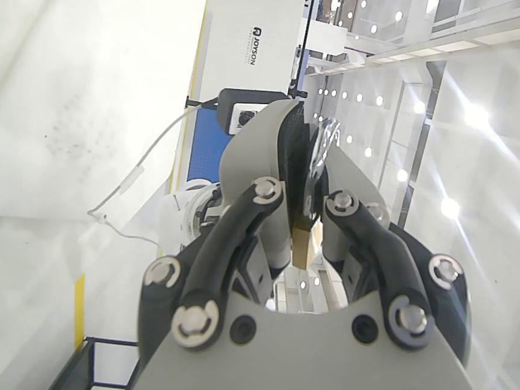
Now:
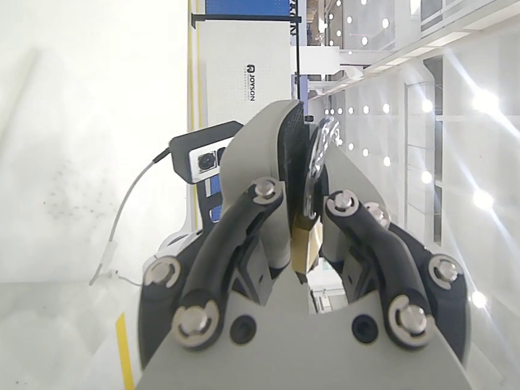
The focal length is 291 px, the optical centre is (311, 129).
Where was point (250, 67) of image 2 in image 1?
[257, 30]
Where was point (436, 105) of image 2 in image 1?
[428, 108]
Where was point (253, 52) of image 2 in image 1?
[262, 15]
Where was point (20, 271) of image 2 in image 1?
[10, 205]
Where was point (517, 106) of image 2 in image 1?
[504, 127]
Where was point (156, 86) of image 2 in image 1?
[171, 32]
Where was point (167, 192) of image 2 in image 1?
[161, 143]
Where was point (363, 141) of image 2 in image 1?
[349, 128]
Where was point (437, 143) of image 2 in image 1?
[420, 145]
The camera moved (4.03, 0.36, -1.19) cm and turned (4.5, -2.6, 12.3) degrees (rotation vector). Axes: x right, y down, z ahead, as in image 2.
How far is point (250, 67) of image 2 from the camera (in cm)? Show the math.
Match in image 1: (257, 30)
Lens distortion: small
Corrected for the turn = (257, 30) rotated by (-4.5, 2.6, -12.3) degrees = (255, 67)
Shift in x = 255 − 250 = 5 px, too small to triangulate
Estimated depth ≈ 328.1 cm
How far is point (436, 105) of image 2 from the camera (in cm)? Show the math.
Match in image 1: (428, 108)
Lens distortion: small
Corrected for the turn = (428, 108) rotated by (-4.5, 2.6, -12.3) degrees = (438, 104)
Shift in x = 438 − 436 = 2 px, too small to triangulate
Estimated depth ≈ 695.3 cm
